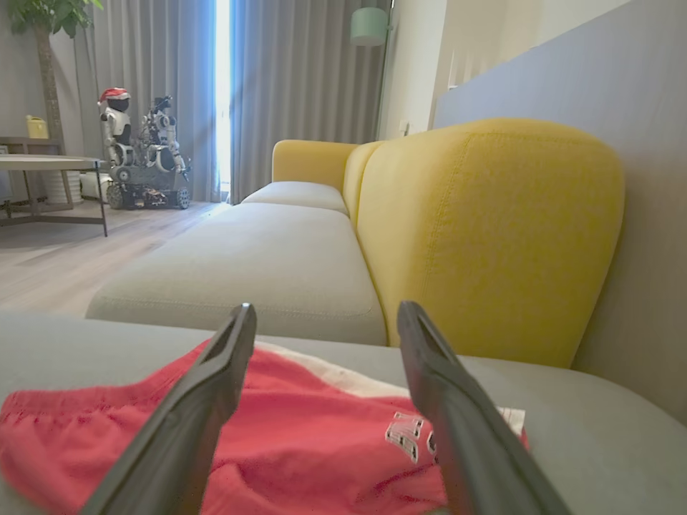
Looking at the yellow backrest at (486, 229) and point (35, 44), the one further back is point (35, 44).
Relative to the shorts at (307, 437), point (464, 115) is further back by 1.13 metres.
Relative to the camera, point (335, 278) sits at a depth of 0.75 metres.
From where the picture was taken, point (124, 52) is about 3.33 metres away.
Of the two, point (446, 65) and point (152, 26), the farther is point (152, 26).
The shorts at (307, 437) lies at a distance from point (35, 44) of about 4.06 metres.
The distance between the lens and point (217, 101) is 3.51 metres.
